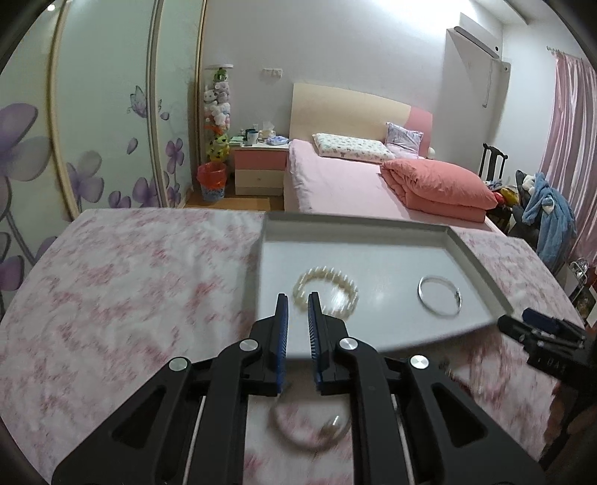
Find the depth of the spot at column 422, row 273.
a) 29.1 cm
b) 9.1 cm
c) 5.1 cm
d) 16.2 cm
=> a
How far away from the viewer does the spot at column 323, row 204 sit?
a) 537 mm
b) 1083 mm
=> b
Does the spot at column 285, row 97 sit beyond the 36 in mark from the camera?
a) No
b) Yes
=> b
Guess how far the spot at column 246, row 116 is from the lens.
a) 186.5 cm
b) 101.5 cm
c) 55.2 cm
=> a
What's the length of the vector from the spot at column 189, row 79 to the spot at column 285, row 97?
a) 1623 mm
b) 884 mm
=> b
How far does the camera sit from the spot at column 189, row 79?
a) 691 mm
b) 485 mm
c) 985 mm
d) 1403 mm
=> d
